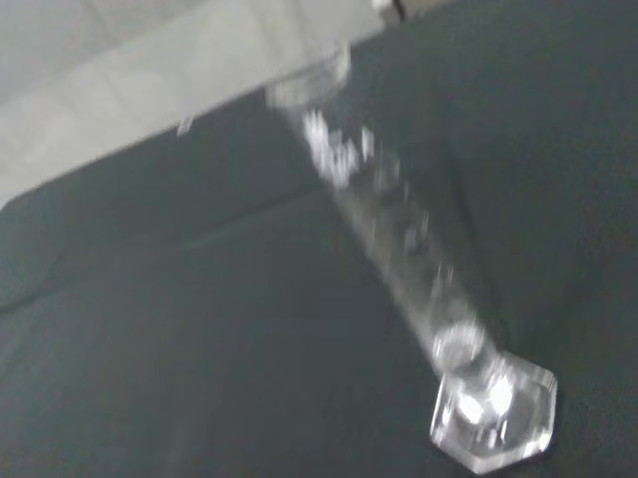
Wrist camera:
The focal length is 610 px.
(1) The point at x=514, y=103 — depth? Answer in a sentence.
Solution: The point at x=514, y=103 lies at roughly 0.509 m from the camera.
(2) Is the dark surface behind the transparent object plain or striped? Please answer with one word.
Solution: Plain
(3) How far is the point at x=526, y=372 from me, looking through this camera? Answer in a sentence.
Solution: Measured from the camera, the point at x=526, y=372 is 0.300 m away.
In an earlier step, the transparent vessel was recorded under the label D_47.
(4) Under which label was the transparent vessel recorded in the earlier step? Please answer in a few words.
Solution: The label D_47
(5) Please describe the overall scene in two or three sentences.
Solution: A clear, transparent cylinder with a six-sided base is seen against a dark surface. A pale grey area occupies the upper left of the view. The image is somewhat blurred.
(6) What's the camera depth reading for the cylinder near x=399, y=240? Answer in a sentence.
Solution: From where the picture was taken, the cylinder near x=399, y=240 is about 0.218 m away.
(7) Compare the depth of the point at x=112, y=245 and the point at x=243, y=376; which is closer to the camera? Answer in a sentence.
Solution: Looking at the point at x=112, y=245 and the point at x=243, y=376, the camera sits closer to the point at x=243, y=376.
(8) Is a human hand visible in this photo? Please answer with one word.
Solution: No
